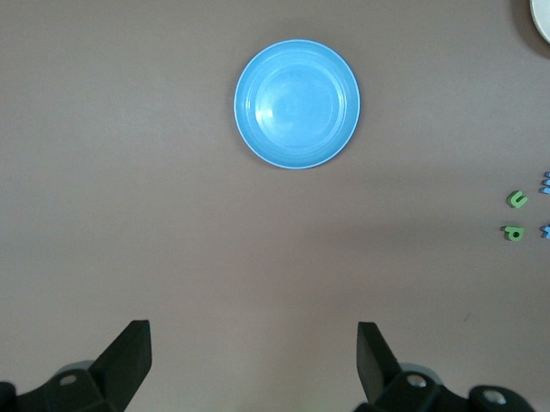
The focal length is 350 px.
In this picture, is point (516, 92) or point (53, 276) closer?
point (516, 92)

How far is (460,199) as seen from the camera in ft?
1.977

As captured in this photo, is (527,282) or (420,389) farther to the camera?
(527,282)

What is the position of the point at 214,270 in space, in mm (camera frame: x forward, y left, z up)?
(639, 111, -117)

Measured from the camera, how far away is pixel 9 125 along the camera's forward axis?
0.603 metres

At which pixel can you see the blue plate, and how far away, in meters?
[296, 102], 0.578 meters

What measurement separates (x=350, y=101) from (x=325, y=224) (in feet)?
0.684

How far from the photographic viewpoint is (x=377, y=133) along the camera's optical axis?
1.927 feet

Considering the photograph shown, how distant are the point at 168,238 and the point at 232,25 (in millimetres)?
375

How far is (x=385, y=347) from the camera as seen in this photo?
12.7cm

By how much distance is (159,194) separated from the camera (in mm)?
617

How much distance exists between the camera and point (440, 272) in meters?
0.627

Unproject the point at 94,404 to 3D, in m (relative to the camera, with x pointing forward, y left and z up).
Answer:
(0.088, 0.046, -0.051)

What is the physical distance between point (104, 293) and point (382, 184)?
1.790 ft

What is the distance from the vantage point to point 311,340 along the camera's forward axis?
0.657 metres

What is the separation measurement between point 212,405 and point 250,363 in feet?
0.402

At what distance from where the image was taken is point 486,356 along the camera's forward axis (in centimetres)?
65.3

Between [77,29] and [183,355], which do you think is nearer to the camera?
[77,29]
